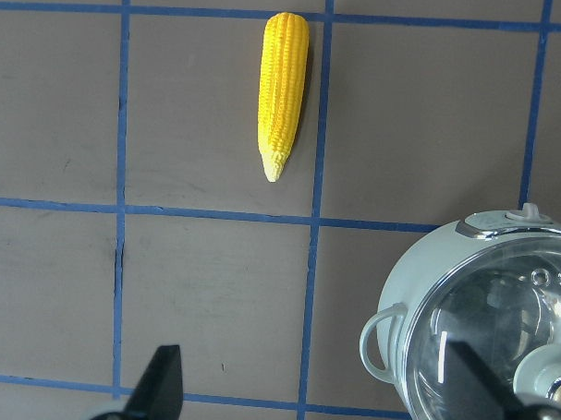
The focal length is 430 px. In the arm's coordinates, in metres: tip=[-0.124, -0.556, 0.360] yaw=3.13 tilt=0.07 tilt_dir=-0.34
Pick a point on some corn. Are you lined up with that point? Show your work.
Corn: at (286, 41)
Spot straight below the gripper: (305, 222)
Error right in the picture ≈ -0.019 m
Error up in the picture ≈ 0.203 m
Picture right, in the arm's axes = (cos(yaw), sin(yaw)) = (cos(3.13), sin(3.13)) = (-1.000, 0.012)
Picture up, in the arm's axes = (-sin(yaw), cos(yaw)) = (-0.012, -1.000)
Move = error right × picture right + error up × picture up = -0.019 × (-1.000, 0.012) + 0.203 × (-0.012, -1.000) = (0.017, -0.203) m
New position = tip + move = (-0.124, -0.556) + (0.017, -0.203) = (-0.107, -0.759) m
Length of the move = √(0.017² + (-0.203)²) = 0.204 m
Lined up (within 0.02 m)? 0.204 ≥ 0.02, so no
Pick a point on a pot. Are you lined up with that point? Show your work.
Pot: at (482, 282)
Spot straight below the gripper: (305, 222)
Error right in the picture ≈ 0.188 m
Error up in the picture ≈ -0.058 m
Picture right, in the arm's axes = (cos(yaw), sin(yaw)) = (cos(3.13), sin(3.13)) = (-1.000, 0.012)
Picture up, in the arm's axes = (-sin(yaw), cos(yaw)) = (-0.012, -1.000)
Move = error right × picture right + error up × picture up = 0.188 × (-1.000, 0.012) + (-0.058) × (-0.012, -1.000) = (-0.187, 0.060) m
New position = tip + move = (-0.124, -0.556) + (-0.187, 0.060) = (-0.311, -0.496) m
Length of the move = √((-0.187)² + 0.060²) = 0.196 m
Lined up (within 0.02 m)? 0.196 ≥ 0.02, so no
